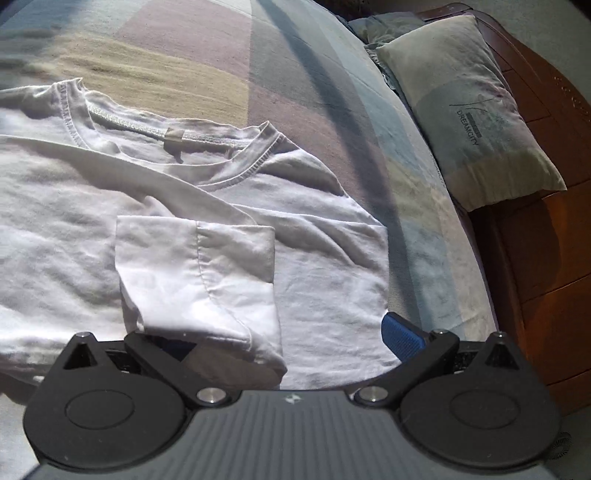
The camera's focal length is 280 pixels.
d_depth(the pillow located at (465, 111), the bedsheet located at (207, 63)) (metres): 0.31
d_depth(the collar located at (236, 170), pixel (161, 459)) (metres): 0.18
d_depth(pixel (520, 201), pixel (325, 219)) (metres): 0.35
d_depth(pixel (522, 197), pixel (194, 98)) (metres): 0.38
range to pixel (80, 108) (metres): 0.14
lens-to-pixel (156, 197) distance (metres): 0.17
